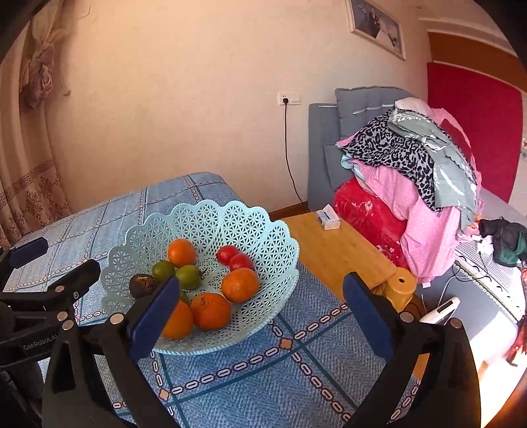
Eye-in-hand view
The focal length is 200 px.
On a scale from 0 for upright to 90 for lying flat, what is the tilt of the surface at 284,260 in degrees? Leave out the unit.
36
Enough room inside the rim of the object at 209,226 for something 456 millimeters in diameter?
No
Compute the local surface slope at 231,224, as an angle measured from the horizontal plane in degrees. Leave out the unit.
50
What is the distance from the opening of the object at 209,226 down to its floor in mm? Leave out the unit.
53
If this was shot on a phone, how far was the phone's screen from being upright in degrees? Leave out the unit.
32
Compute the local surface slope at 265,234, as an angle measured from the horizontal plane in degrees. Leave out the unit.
52
